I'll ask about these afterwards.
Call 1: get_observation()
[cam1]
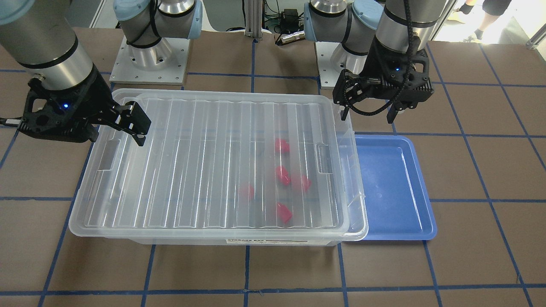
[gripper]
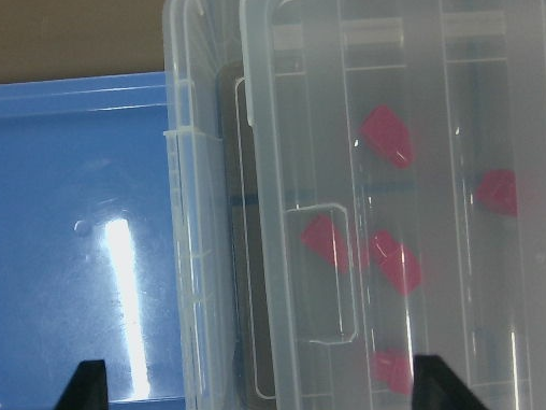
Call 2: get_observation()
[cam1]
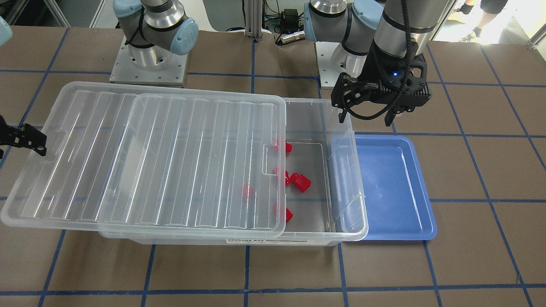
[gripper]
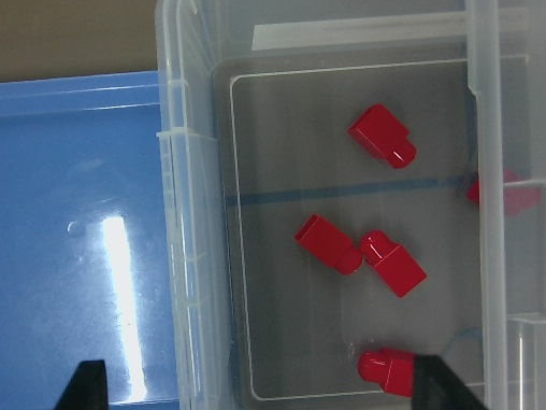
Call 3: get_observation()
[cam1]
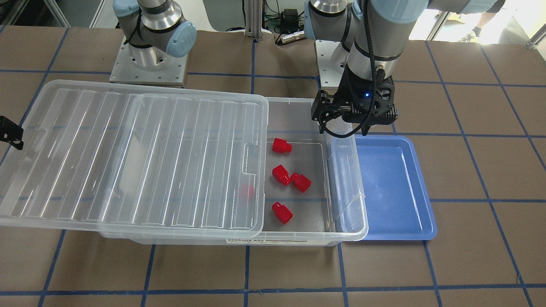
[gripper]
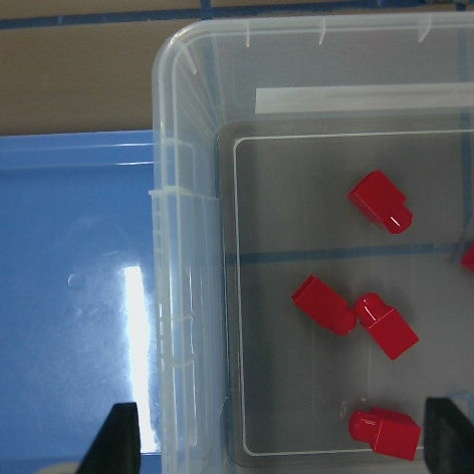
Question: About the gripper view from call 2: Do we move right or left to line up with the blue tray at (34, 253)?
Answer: My answer: left.

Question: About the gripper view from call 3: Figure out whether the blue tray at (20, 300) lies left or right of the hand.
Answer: Left, I think.

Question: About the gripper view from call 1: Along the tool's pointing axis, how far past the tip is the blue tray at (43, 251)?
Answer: That'd be 31.9 cm.

